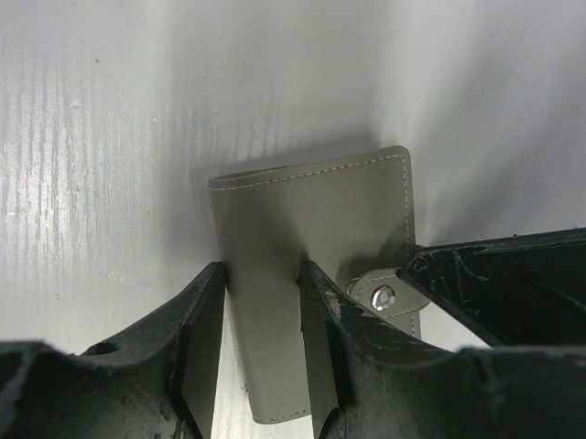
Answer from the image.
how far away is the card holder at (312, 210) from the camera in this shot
6 in
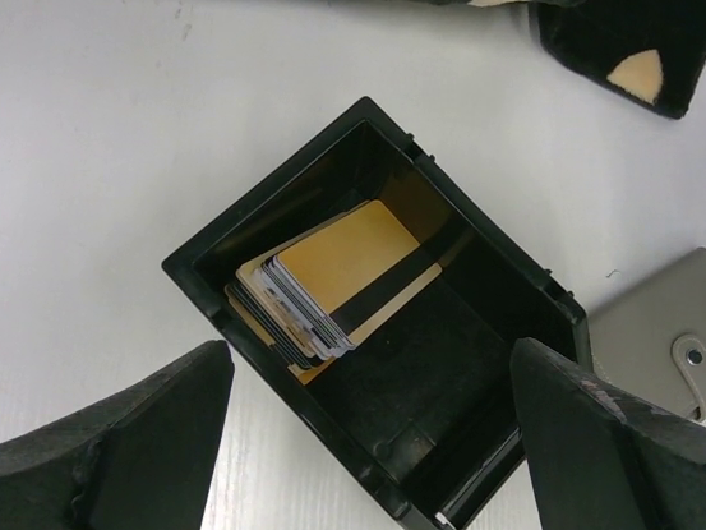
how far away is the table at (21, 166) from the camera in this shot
12 in
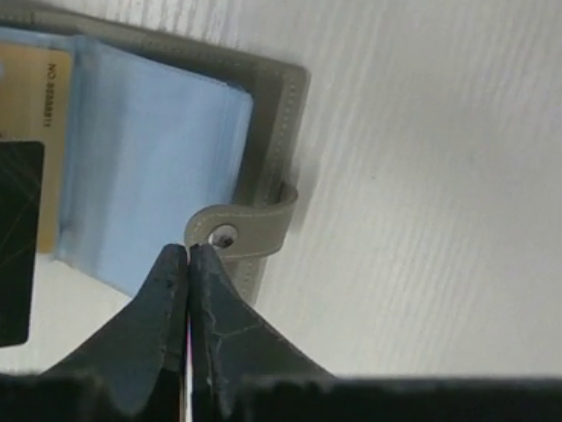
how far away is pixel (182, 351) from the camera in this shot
4 in
